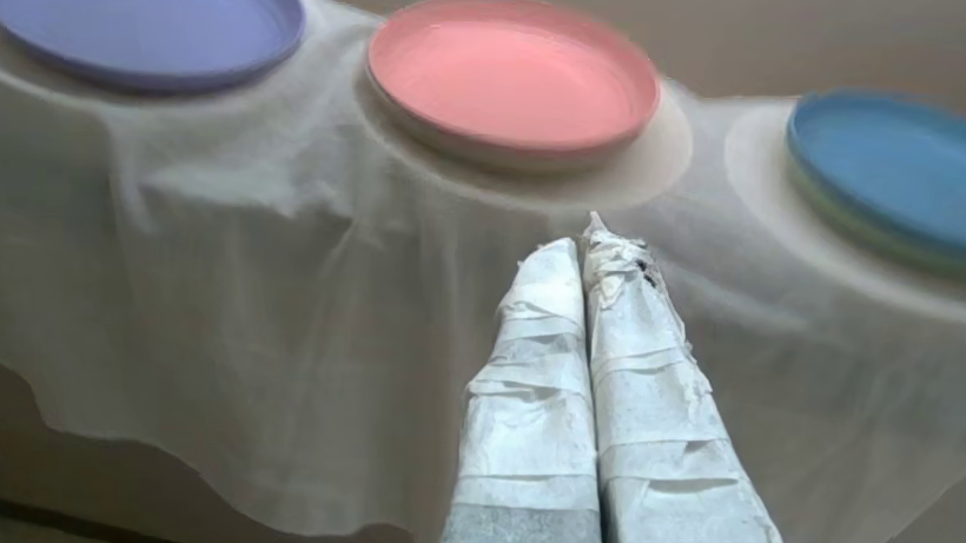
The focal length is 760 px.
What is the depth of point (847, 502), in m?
0.527
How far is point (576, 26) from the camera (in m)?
0.564
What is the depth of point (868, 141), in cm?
56.9
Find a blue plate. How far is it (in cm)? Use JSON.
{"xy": [906, 164], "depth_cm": 55.6}
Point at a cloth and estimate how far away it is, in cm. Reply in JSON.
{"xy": [214, 258], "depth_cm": 44.8}
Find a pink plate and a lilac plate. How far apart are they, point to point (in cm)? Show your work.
Pink plate: pixel (502, 70), depth: about 52.3 cm
Lilac plate: pixel (141, 5), depth: about 51.0 cm
Offset across the image: about 24.9 cm
Depth offset = 52.3 - 51.0 = 1.3 cm
Straight-line distance = sqrt(offset across the image^2 + depth offset^2) = sqrt(24.9^2 + 1.3^2) = 24.9 cm
